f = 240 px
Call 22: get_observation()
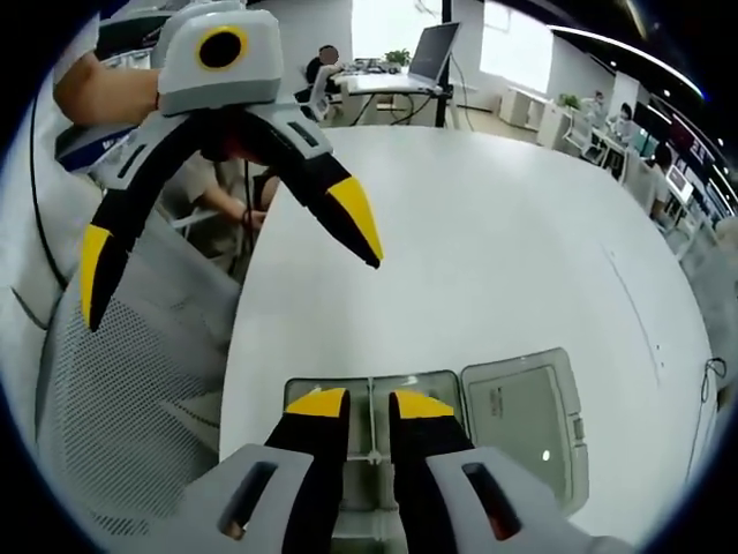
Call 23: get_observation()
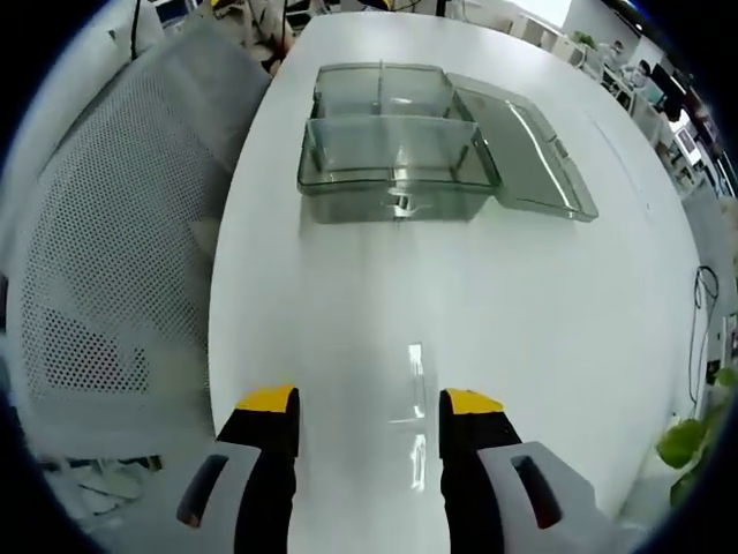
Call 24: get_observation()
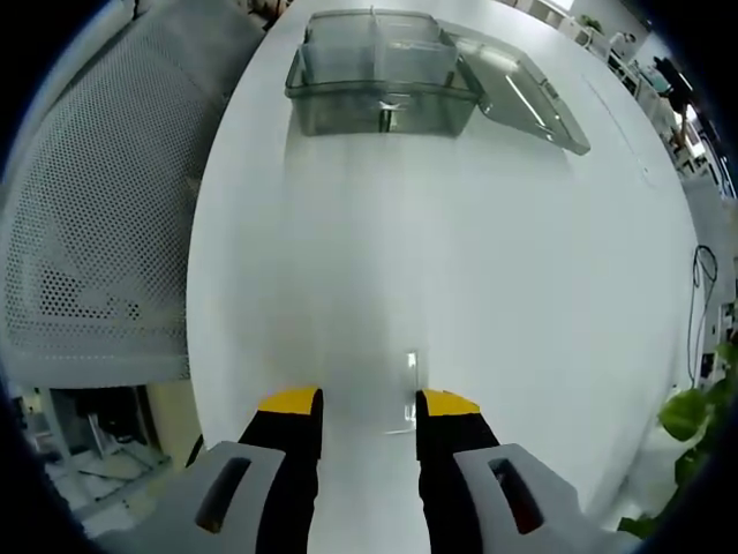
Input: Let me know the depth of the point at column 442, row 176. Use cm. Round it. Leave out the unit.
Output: 14
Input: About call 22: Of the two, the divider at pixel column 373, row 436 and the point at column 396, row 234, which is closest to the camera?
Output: divider at pixel column 373, row 436
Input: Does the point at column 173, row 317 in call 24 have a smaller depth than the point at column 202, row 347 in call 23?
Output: yes
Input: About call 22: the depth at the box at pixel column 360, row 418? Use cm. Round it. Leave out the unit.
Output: 17
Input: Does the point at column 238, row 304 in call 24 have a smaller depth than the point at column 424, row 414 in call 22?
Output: no
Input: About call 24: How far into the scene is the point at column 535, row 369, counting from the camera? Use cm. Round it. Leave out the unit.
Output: 12
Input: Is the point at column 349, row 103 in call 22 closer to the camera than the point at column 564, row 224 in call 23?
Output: no
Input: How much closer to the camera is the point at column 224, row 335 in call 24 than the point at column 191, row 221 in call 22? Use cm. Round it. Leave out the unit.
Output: 50
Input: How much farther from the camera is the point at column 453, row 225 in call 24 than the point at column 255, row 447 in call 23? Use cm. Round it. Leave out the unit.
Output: 7
